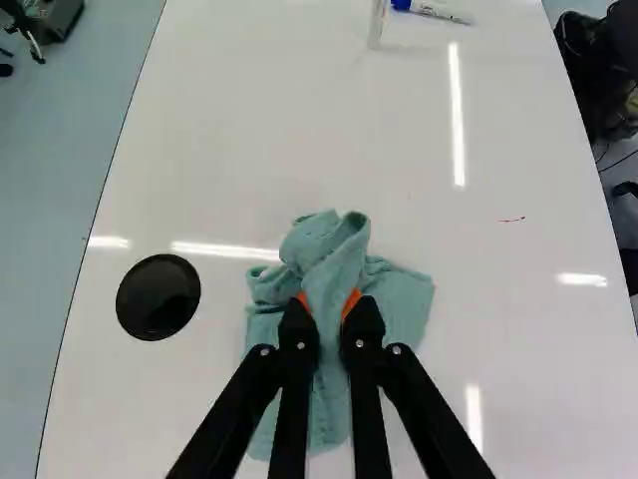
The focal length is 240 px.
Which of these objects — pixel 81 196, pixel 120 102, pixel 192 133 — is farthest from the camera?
pixel 120 102

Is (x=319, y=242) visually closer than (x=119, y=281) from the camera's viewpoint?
Yes

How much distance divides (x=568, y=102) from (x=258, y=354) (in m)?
0.48

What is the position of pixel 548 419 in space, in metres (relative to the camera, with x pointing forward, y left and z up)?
(0.220, -0.212, -0.164)

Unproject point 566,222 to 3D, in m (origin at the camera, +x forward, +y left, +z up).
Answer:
(0.267, -0.273, 0.031)

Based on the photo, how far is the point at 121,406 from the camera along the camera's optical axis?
0.740 ft

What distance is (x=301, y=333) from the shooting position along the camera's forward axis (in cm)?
12.1

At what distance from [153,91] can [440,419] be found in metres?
0.46

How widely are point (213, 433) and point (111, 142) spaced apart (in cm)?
162.0

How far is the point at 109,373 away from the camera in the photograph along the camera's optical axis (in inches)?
9.16

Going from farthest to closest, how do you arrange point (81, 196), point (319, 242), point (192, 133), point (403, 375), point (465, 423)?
point (81, 196) > point (192, 133) > point (465, 423) > point (319, 242) > point (403, 375)

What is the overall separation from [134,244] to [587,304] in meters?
0.50

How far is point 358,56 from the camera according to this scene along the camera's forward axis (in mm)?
327

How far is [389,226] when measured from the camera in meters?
0.27

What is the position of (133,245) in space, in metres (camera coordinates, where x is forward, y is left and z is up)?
(0.265, 0.219, 0.004)

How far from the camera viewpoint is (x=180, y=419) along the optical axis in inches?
8.77

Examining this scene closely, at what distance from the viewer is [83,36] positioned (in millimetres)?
1362

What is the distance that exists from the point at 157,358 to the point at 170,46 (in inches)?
16.58

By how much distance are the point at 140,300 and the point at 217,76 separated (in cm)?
30.3

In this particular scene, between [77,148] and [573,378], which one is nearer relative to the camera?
[573,378]

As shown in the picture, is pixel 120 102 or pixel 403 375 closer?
pixel 403 375

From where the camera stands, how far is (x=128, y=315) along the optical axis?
245 mm

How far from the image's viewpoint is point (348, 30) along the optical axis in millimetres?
339
